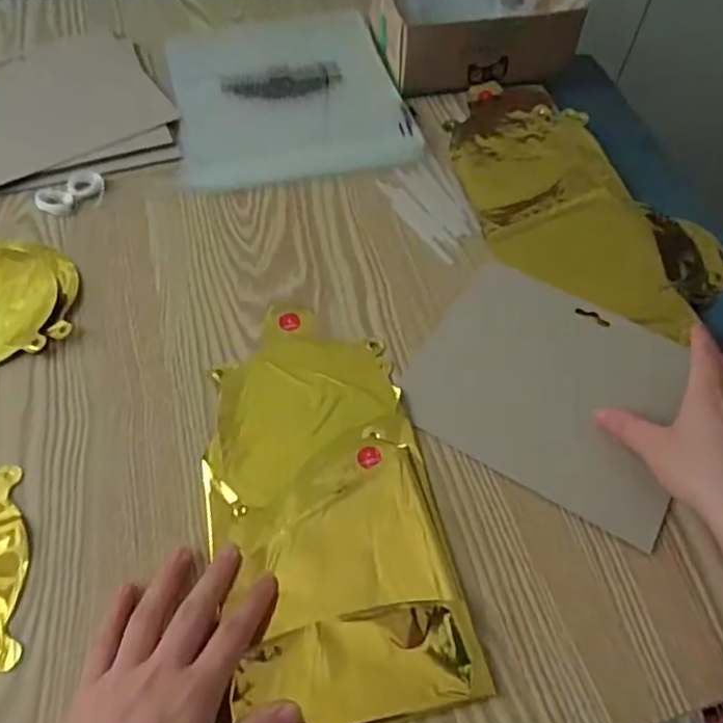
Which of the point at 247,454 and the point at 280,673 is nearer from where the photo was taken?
the point at 280,673

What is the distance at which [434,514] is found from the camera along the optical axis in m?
0.383

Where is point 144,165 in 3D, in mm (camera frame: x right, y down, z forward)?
(-187, -170, 552)

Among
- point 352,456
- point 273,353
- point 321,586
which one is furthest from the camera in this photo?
point 273,353

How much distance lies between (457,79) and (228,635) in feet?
1.739

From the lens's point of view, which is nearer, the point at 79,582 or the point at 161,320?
the point at 79,582

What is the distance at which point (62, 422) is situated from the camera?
16.46 inches

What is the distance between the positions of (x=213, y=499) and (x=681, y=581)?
0.941 feet

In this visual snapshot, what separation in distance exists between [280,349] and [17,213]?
0.255 meters

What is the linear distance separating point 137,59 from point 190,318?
324 mm

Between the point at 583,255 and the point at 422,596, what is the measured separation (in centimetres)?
30.0

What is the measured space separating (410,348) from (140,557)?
22.3 centimetres

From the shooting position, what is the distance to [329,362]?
17.59 inches

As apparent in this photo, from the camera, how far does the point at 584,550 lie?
375mm

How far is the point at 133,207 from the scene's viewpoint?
0.525 m

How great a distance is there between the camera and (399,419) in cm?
41.9

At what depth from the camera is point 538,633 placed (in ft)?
1.152

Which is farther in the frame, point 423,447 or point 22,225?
point 22,225

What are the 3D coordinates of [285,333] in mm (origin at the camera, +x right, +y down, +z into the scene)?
(-55, -20, 459)

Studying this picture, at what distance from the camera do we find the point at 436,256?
1.651ft

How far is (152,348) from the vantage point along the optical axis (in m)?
0.451

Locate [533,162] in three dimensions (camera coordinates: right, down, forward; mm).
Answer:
(159, -183, 572)

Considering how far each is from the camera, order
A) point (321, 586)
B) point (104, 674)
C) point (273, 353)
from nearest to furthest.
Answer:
point (104, 674) → point (321, 586) → point (273, 353)
